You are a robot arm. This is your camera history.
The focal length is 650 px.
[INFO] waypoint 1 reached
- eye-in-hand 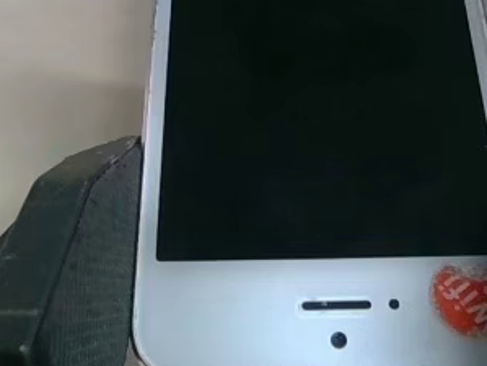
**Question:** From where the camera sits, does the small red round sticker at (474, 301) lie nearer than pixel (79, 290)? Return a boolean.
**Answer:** false

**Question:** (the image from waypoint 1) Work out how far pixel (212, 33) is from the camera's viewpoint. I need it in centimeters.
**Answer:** 11.2

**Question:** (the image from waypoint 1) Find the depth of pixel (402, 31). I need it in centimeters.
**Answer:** 11.2

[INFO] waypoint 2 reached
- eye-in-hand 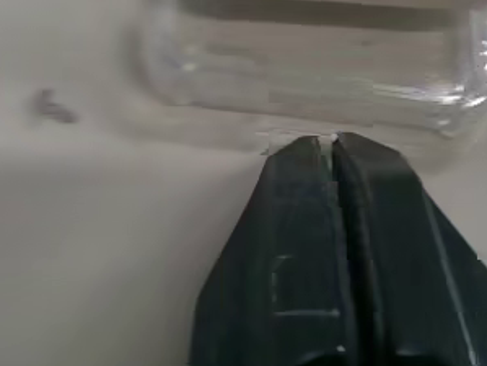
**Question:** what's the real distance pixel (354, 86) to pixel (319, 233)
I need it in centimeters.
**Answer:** 4.7

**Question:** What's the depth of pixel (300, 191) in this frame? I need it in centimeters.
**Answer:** 8.1

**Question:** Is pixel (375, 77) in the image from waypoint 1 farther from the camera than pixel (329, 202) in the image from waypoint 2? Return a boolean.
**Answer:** true

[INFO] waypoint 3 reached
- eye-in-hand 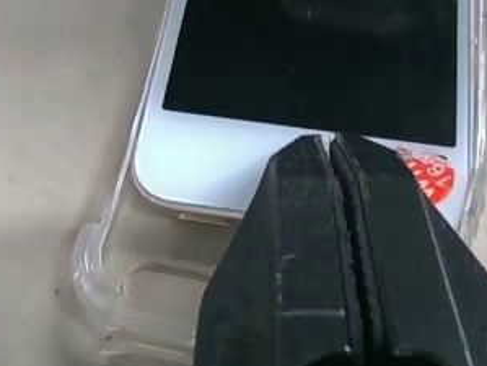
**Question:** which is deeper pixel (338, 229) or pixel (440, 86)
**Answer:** pixel (440, 86)

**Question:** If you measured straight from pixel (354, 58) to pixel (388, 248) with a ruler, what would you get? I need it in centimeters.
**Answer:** 5.6

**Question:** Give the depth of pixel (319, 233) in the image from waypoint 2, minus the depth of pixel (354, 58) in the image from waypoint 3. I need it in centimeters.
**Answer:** -4.4

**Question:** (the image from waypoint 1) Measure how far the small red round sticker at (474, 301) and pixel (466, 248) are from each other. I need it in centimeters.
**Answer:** 0.8

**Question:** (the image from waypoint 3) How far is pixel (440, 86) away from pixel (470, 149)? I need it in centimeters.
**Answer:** 1.3

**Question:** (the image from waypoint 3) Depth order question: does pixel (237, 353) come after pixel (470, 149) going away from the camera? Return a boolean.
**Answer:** false

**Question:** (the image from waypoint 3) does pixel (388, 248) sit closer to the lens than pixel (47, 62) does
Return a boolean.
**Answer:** true

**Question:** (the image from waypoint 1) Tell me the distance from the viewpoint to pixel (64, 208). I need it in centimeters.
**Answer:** 7.6

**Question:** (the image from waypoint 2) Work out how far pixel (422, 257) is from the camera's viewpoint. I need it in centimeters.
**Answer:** 6.6

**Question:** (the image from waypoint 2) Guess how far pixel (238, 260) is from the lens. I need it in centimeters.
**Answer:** 7.2

